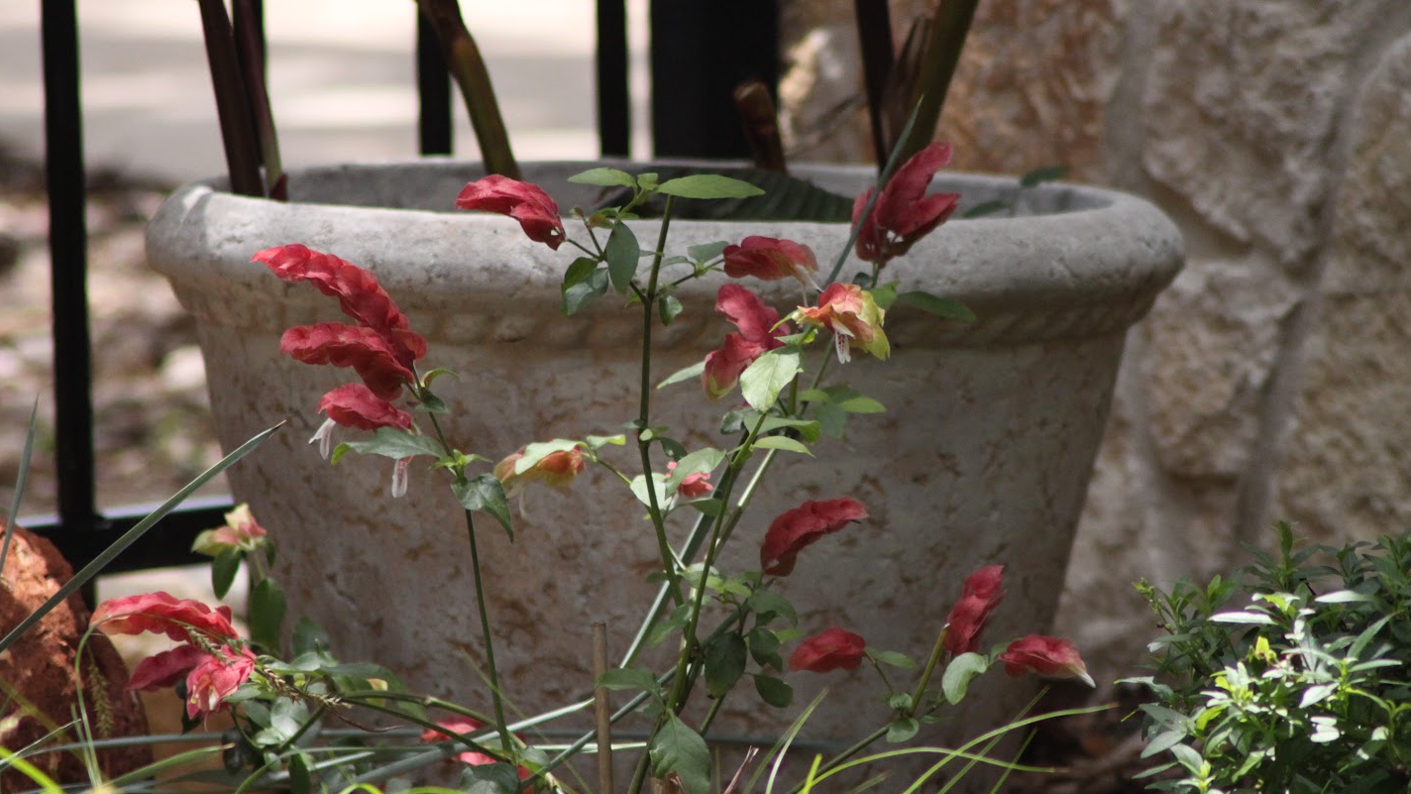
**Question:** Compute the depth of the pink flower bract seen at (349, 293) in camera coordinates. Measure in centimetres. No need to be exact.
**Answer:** 100 cm or so.

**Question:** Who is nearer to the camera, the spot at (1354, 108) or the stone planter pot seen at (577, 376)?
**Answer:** Going with the stone planter pot seen at (577, 376).

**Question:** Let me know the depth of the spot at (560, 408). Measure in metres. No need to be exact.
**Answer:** Somewhere near 1.14 m.

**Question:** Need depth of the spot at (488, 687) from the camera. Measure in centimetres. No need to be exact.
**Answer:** Around 119 cm.

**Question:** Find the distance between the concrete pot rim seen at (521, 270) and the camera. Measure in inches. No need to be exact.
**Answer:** Estimated at 44 in.

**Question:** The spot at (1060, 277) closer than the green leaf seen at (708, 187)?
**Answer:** No.

